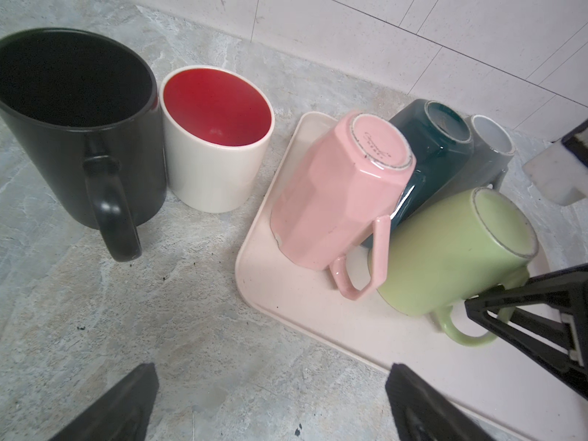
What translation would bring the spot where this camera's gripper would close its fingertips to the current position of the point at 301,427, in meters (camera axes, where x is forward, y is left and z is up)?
(0.080, -0.015, -0.084)

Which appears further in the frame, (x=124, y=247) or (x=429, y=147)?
(x=429, y=147)

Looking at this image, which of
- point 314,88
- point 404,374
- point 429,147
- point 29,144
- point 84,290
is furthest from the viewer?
point 314,88

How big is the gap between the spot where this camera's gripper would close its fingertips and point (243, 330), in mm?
105

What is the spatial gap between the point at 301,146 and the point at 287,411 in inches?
10.29

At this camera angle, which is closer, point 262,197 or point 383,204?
point 383,204

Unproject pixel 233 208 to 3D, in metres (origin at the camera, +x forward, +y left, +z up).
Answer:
(0.228, 0.058, 0.010)

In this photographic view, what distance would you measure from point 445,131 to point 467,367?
0.678 feet

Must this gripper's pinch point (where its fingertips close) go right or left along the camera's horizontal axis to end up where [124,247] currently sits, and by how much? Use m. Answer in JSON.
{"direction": "left", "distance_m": 0.091}

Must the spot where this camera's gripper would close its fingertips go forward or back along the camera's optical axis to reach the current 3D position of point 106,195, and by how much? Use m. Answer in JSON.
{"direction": "forward", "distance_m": 0.031}

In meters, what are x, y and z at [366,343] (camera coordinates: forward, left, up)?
(0.219, -0.062, -0.102)

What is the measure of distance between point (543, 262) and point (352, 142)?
39.5cm

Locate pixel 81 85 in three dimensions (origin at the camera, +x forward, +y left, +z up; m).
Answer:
(0.166, 0.150, 0.089)

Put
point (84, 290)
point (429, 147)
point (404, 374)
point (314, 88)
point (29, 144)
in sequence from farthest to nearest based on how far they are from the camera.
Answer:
point (314, 88) > point (429, 147) > point (84, 290) > point (29, 144) > point (404, 374)

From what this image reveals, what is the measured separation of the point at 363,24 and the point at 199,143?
422 millimetres

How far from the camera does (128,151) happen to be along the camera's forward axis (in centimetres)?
13.9

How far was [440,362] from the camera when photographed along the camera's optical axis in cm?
23.8

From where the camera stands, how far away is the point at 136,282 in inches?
6.92

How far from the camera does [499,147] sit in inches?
10.26

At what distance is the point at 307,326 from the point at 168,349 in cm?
10.9

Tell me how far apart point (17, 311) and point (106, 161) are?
0.377 feet

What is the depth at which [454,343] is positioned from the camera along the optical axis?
0.836ft

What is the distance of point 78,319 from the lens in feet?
0.497

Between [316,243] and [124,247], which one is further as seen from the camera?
[316,243]

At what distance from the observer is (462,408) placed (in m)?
0.221

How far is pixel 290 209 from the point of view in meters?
0.204

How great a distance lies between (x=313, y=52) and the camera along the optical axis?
18.38 inches
